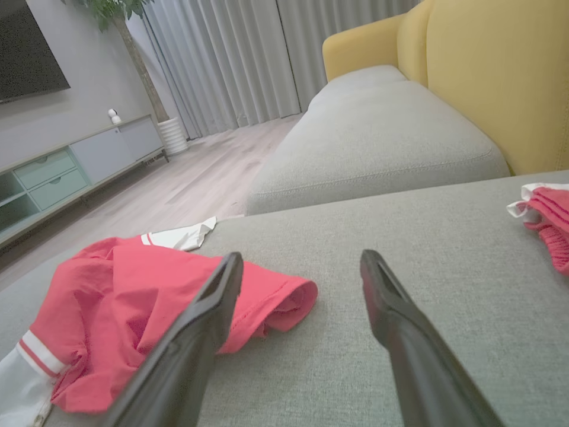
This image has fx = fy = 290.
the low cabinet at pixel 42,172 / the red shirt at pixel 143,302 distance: 2.332 metres
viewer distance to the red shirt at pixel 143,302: 0.228 metres
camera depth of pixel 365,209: 0.376 metres
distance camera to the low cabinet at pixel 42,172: 1.989 metres
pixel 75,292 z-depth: 0.283 metres
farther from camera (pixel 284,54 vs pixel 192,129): pixel 192,129
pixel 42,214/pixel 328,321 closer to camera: pixel 328,321
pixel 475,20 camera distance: 0.712 metres
